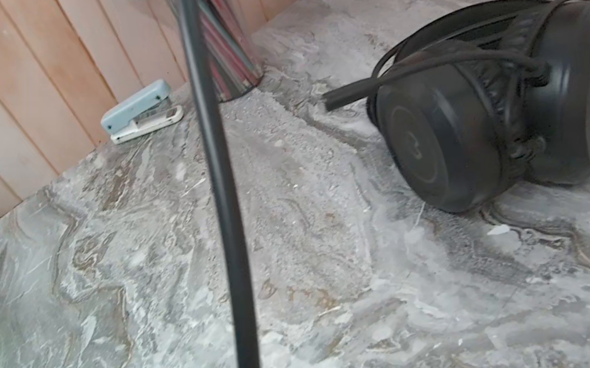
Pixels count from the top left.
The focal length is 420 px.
Estimate the camera's range to the point at (60,335). Report lengths in millimeters. No need to be exact.
approximately 331 mm
Estimate the camera's range to the point at (257,71). Report lengths in millimeters. No need to be exact.
approximately 538 mm
Estimate the camera's range to the point at (507,247). Report lengths in millimeters. No need to be exact.
approximately 273 mm
